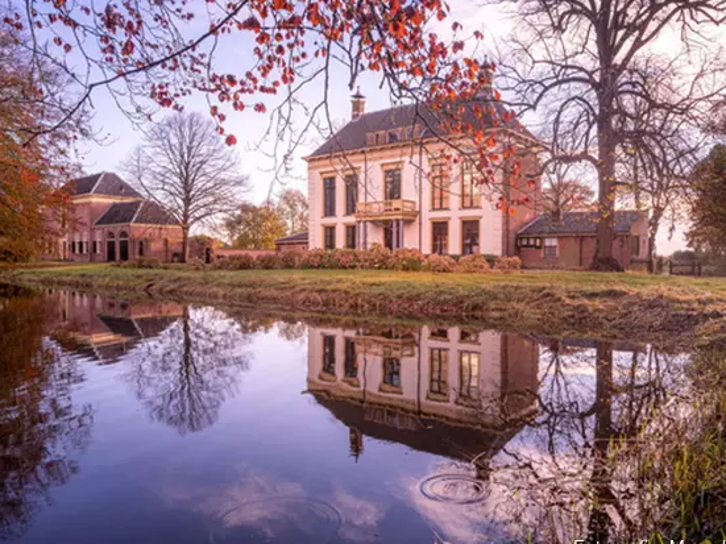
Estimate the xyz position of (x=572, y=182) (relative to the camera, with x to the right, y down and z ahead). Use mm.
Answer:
(4848, -2069, 11260)

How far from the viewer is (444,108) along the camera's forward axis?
12.6 feet

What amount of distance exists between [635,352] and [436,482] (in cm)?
536

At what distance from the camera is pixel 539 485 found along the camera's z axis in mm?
3488

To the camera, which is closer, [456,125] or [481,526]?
[481,526]

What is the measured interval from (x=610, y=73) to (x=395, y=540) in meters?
12.0

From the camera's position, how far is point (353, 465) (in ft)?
13.4

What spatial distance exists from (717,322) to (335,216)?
88.9ft

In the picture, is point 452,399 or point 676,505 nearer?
point 676,505

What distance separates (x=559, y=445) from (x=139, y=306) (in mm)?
14864

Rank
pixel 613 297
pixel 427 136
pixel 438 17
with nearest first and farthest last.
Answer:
pixel 438 17, pixel 427 136, pixel 613 297

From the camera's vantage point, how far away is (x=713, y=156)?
22.1 meters

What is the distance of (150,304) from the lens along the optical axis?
16.7m

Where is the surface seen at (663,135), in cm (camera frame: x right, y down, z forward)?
(672, -306, 1073)

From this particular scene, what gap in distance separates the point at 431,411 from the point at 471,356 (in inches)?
102

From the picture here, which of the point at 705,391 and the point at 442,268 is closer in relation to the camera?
the point at 705,391

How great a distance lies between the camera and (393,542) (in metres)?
3.02

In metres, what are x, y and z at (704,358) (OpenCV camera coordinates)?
(4.45, 1.13, 6.35)

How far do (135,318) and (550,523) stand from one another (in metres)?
12.5

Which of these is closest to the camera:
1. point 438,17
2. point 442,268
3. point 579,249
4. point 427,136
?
point 438,17

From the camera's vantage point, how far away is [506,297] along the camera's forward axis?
38.5ft

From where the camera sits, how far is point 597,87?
12221 mm

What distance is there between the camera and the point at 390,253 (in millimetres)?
21217
